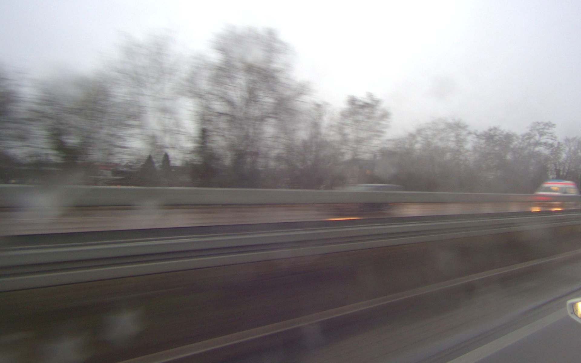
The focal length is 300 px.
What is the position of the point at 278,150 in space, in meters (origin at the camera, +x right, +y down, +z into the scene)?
(-1.36, -3.09, 28.97)

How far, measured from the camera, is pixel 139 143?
68.2ft

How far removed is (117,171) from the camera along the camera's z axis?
19.6 metres

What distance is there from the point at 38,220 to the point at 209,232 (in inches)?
67.5

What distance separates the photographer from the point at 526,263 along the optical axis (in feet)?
18.5

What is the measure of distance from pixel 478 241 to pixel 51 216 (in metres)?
8.39

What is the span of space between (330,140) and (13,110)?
75.1 ft

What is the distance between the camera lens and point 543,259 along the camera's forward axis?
6.04m

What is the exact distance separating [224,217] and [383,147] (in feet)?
87.1

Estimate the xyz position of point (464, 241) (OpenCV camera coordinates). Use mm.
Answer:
(3821, 1232, 6633)

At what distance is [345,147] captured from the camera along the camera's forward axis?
92.2 ft

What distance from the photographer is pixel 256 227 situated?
14.0 ft

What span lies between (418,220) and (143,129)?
1927cm

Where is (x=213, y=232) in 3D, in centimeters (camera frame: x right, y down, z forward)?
(-102, 61, 387)

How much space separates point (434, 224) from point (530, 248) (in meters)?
3.39

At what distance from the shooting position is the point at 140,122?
62.1ft

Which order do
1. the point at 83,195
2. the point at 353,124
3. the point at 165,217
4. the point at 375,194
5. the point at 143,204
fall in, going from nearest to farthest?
the point at 143,204
the point at 165,217
the point at 375,194
the point at 83,195
the point at 353,124

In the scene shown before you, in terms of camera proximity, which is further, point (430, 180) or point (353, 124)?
point (430, 180)

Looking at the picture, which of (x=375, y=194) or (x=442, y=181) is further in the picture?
(x=442, y=181)

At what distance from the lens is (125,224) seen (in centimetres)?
307

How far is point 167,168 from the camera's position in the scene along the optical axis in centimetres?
2120

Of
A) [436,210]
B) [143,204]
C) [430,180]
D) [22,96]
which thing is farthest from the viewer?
[430,180]

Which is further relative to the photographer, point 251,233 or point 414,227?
point 414,227
